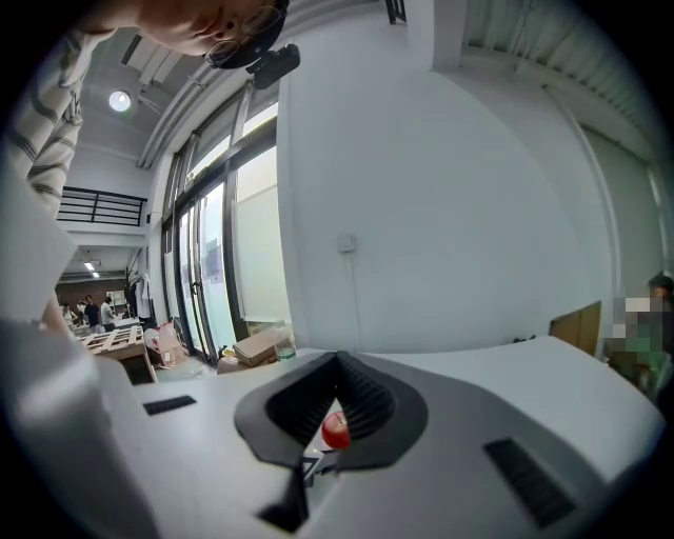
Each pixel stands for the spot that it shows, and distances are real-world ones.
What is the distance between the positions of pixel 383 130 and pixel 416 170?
11.81 inches

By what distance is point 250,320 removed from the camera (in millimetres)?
1413

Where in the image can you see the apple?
(335,428)

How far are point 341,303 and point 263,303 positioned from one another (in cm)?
90.5

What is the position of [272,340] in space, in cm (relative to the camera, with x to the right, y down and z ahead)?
(-34.6, 36.5, 75.4)

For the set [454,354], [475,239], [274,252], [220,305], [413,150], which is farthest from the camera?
[220,305]

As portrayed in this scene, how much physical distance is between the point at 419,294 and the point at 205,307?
230.6 centimetres

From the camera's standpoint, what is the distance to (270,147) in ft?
4.30

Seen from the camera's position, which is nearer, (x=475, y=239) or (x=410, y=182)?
(x=475, y=239)

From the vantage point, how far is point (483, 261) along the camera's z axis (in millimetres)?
547

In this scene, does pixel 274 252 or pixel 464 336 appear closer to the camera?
pixel 464 336

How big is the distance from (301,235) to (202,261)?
5.608 feet

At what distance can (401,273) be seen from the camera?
671mm

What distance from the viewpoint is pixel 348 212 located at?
74.1cm

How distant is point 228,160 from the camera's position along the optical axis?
136.1 centimetres

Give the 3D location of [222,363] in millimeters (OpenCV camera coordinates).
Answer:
(-639, 514, 688)

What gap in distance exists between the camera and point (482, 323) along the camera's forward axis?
1.786 feet

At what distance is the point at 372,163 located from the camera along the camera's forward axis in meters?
0.69
